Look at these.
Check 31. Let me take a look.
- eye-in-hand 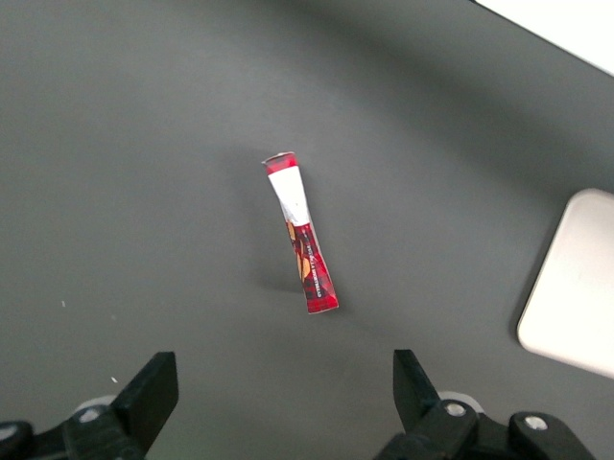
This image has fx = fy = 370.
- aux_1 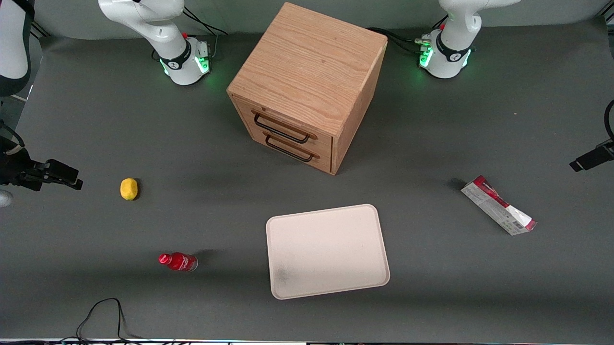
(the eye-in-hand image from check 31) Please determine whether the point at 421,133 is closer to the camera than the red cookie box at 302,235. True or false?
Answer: False.
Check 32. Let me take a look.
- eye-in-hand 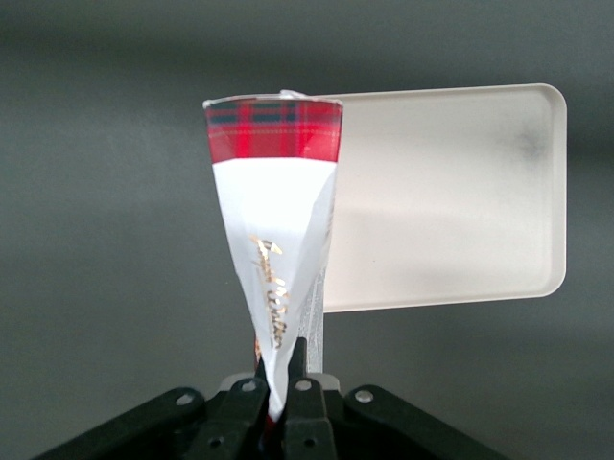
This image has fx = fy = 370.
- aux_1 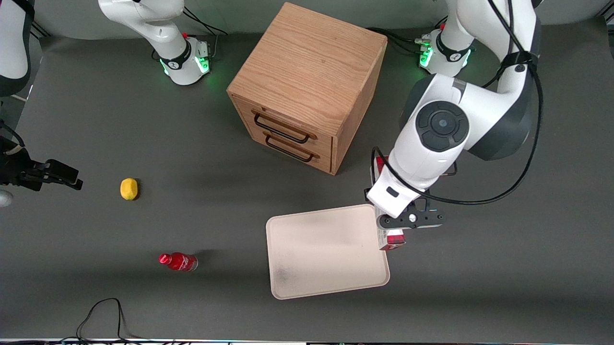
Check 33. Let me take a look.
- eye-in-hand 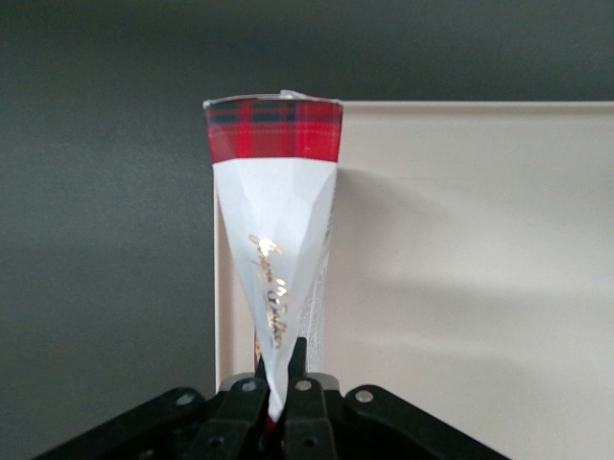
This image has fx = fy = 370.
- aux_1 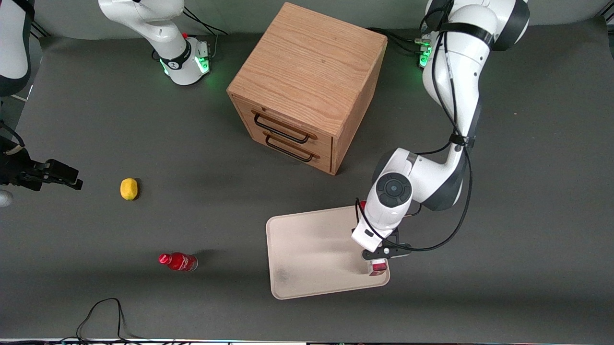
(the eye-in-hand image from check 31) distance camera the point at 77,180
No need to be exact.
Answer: Around 575 mm.
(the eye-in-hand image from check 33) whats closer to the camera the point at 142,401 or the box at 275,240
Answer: The box at 275,240.
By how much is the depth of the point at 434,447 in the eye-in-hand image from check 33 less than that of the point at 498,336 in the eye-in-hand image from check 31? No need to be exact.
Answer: 516 mm.
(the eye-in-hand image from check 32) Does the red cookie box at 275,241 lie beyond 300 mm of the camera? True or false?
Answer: False.
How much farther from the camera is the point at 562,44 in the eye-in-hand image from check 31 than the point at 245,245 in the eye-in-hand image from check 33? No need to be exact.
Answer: 427 mm.
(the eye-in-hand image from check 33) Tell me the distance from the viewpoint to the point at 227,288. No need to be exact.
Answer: Around 252 mm.
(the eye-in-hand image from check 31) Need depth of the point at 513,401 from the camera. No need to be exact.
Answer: Around 618 mm.
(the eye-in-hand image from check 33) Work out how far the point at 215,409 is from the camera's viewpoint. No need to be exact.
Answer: Around 110 mm.
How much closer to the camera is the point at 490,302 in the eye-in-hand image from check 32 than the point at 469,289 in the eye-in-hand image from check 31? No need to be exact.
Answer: 112 mm.
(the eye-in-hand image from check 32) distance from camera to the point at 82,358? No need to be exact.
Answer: Around 480 mm.
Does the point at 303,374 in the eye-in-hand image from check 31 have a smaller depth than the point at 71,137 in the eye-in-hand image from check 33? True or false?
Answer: False.
